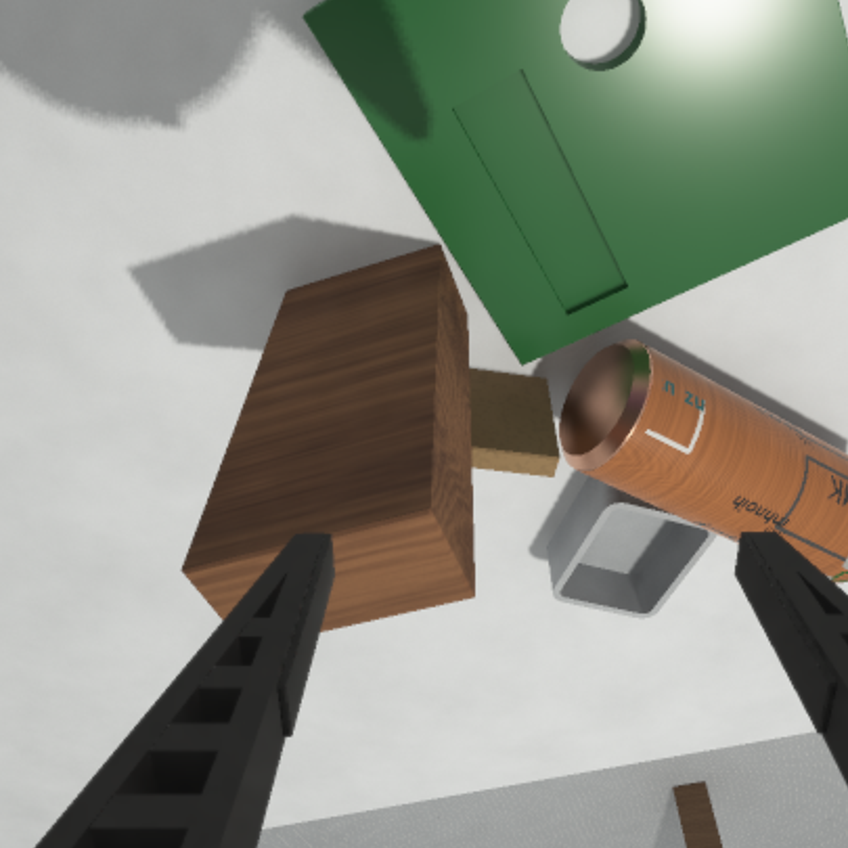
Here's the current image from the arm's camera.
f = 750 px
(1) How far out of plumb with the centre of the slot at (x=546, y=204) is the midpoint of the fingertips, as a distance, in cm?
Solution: 2.0
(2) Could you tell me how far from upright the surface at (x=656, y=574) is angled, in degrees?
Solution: 1
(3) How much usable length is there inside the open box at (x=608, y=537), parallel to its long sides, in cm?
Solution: 6.0
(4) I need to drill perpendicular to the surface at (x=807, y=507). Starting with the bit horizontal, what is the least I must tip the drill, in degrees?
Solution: 63
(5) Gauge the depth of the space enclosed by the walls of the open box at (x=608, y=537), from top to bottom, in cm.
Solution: 2.3
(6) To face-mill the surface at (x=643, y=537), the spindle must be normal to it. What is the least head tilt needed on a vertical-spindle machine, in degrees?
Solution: 0
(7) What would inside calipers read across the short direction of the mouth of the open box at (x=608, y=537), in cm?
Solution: 4.6
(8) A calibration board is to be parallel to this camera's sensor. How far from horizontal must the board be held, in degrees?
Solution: 40
